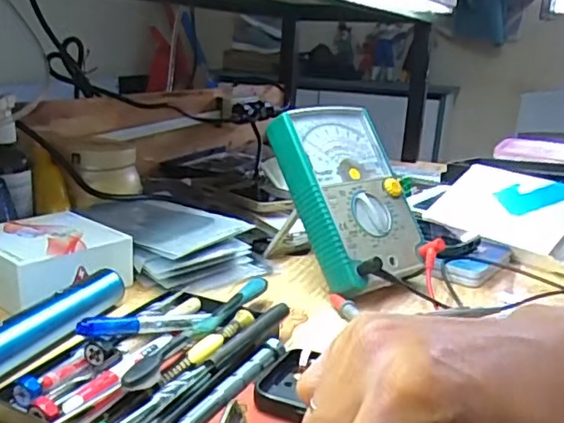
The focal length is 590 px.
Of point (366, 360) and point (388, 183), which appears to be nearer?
point (366, 360)

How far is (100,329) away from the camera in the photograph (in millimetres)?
351

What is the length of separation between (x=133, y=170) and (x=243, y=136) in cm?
47.0

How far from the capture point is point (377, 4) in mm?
814

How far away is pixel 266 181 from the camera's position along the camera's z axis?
2.819 feet

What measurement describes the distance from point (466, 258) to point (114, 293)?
1.095ft

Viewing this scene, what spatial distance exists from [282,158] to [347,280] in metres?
0.12

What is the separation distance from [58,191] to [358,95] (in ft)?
6.00

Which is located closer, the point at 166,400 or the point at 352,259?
the point at 166,400

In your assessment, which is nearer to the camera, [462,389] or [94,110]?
[462,389]

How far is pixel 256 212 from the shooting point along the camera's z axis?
26.63 inches

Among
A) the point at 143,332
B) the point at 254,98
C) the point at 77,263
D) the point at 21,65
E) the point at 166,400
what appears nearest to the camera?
the point at 166,400

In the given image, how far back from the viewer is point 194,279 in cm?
49.2

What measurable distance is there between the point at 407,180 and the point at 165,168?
36.5 cm

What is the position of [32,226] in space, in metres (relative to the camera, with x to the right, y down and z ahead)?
(-0.216, 0.013, 0.502)

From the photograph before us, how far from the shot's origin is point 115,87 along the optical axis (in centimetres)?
251.7

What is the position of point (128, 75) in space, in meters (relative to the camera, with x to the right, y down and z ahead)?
(-0.671, -0.594, 2.570)

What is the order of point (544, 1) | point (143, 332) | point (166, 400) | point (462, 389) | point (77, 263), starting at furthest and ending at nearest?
1. point (544, 1)
2. point (77, 263)
3. point (143, 332)
4. point (166, 400)
5. point (462, 389)

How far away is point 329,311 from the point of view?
47.5 cm

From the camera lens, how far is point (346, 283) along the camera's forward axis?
0.48m

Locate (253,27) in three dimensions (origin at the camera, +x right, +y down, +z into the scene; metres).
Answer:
(-0.114, -0.736, 2.370)

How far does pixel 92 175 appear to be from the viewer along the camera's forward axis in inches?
24.82

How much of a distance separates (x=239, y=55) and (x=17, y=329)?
222.3 cm
